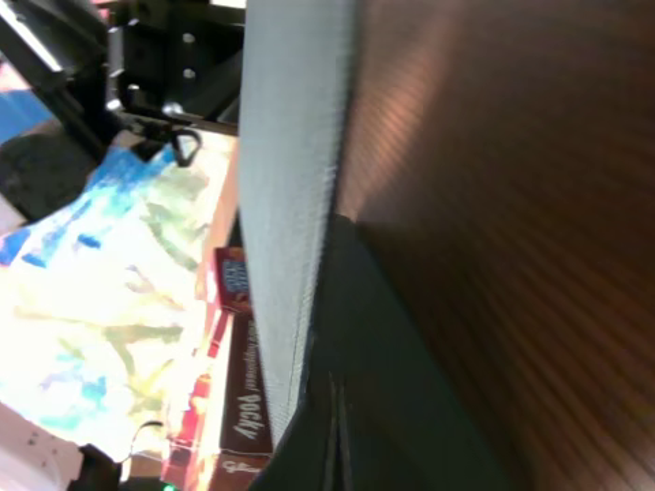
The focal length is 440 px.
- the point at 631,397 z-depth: 0.118 m.
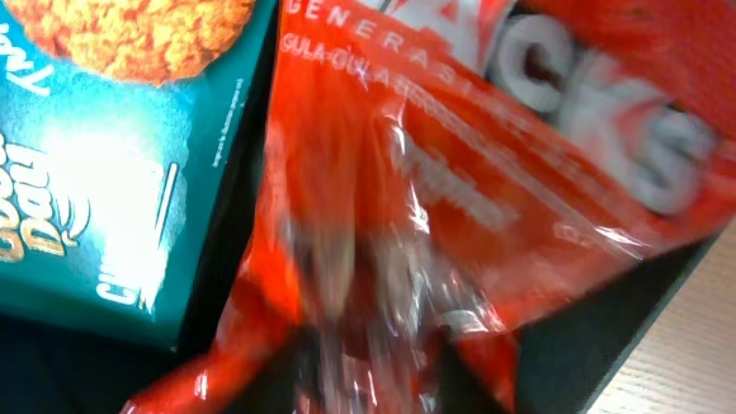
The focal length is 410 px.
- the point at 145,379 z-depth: 0.130 m.
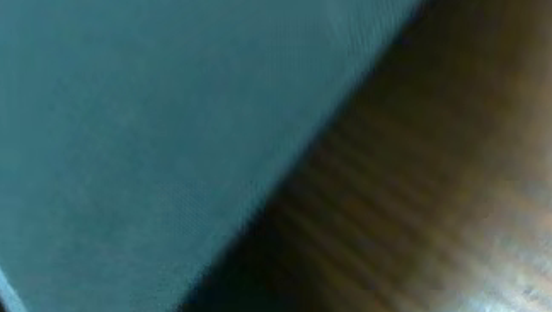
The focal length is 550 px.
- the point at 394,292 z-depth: 0.148 m.
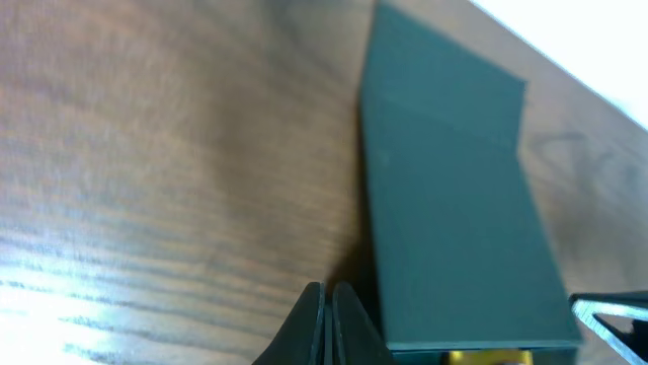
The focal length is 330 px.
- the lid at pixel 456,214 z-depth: 0.245 m.
